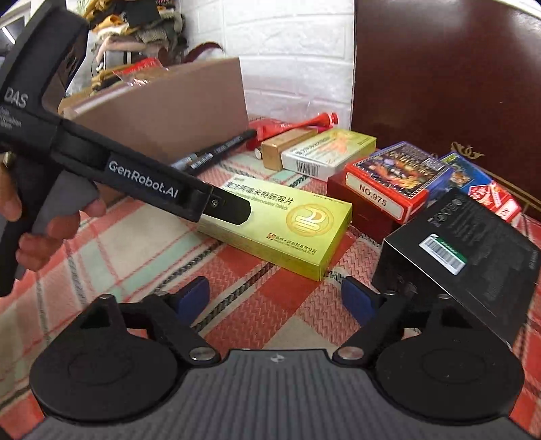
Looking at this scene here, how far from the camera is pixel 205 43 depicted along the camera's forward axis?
0.476 meters

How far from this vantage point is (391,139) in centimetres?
32.4

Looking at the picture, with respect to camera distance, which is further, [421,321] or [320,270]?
[320,270]

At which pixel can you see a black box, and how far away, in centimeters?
(473, 250), 11.8 centimeters

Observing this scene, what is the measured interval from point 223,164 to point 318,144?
0.118m

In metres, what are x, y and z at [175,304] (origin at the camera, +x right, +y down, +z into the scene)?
(-0.043, 0.036, 0.096)

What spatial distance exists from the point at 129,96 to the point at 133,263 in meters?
0.179

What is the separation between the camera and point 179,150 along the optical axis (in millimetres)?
298

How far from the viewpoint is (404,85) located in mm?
269

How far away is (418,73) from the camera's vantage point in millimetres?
245

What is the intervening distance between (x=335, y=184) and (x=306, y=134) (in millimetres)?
125

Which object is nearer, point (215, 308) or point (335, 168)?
point (215, 308)

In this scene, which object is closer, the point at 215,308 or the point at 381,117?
the point at 215,308

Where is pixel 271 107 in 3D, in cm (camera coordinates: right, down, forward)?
(-1.2, -22.4, 47.8)

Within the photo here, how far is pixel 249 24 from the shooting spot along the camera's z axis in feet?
1.294

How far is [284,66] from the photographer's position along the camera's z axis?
40.3 cm

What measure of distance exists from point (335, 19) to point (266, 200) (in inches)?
12.40

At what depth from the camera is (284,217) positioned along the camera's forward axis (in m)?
0.191
